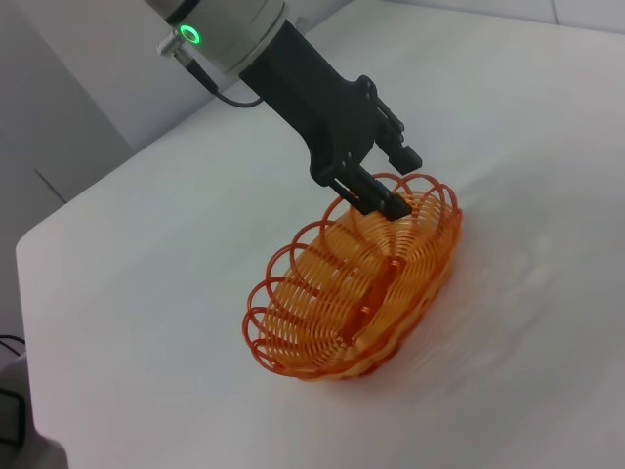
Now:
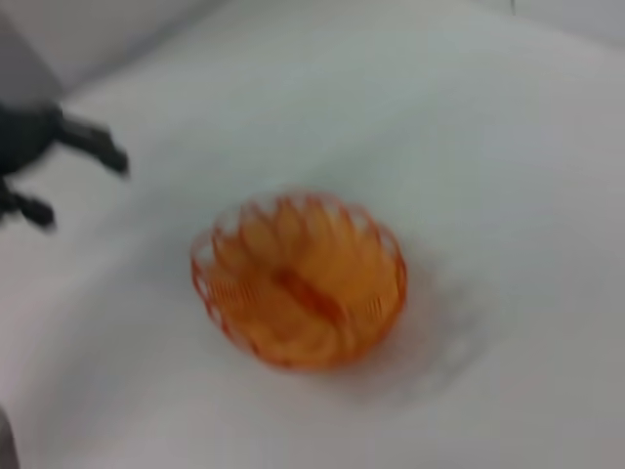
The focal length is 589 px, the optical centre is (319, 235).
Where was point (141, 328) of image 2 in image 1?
[196, 349]
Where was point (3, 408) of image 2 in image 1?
[60, 435]
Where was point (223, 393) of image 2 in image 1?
[278, 402]
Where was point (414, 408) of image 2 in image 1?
[482, 400]
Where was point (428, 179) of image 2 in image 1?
[483, 184]
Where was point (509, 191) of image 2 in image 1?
[570, 184]
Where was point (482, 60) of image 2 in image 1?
[531, 76]
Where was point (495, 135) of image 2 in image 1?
[550, 137]
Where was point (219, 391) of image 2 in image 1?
[274, 400]
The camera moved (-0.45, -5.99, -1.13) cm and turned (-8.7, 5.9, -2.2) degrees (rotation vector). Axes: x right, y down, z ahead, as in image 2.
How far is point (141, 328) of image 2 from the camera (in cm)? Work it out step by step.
In image 1: (196, 349)
Lens distortion: small
Without the rotation = (196, 349) rotated by (8.7, -5.9, 2.2) degrees = (131, 254)
Disparity in y = 254 - 328 = -74 px
Pixels from centre = 254 - 235 = 19 px
Depth = (focal length * move down - pixels from centre * move ahead) / disparity = (589 * (-5.99) - 19 * (-1.13)) / (-74) = (-3528.11 - (-21.47)) / (-74) = -3506.64 / (-74) = 47.4 cm
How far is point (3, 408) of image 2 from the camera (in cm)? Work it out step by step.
In image 1: (60, 435)
Lens distortion: small
Without the rotation = (60, 435) rotated by (8.7, -5.9, 2.2) degrees = (-10, 336)
Disparity in y = 336 - 408 = -72 px
Pixels from centre = 336 - 235 = 101 px
Depth = (focal length * move down - pixels from centre * move ahead) / disparity = (589 * (-5.99) - 101 * (-1.13)) / (-72) = (-3528.11 - (-114.13)) / (-72) = -3413.98 / (-72) = 47.4 cm
